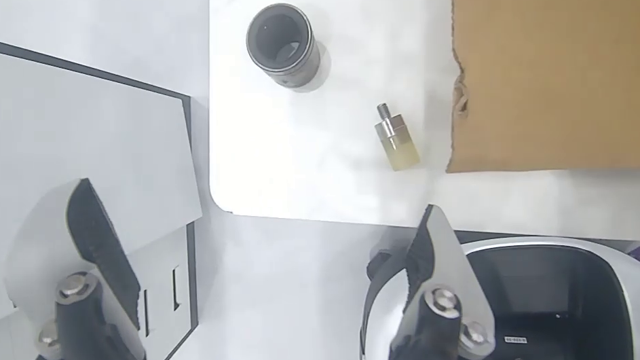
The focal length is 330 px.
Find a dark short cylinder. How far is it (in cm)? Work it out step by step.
Location: (281, 40)
Endpoints: (262, 69), (309, 22)
Size in the image = √((309 − 262)² + (69 − 22)²) = 66 px
Real size ≈ 4.9 cm
Distance = focal length × real size ÷ size in the image = 330 × 4.9 ÷ 66 = 24.5 cm
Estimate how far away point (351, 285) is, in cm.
96.3
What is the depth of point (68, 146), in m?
0.526
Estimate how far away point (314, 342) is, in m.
1.011
